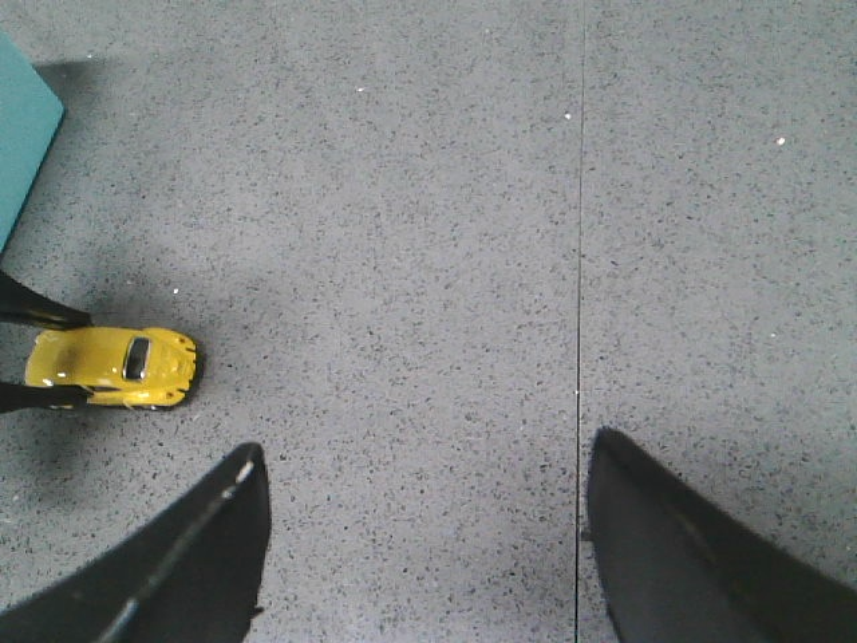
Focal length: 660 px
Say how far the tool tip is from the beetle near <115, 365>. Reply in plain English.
0.305 meters away.
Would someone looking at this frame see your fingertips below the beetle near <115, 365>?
Yes.
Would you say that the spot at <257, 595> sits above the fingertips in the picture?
No.
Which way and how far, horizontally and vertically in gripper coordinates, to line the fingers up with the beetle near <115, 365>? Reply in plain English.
Shift 0.175 meters left and 0.089 meters down.
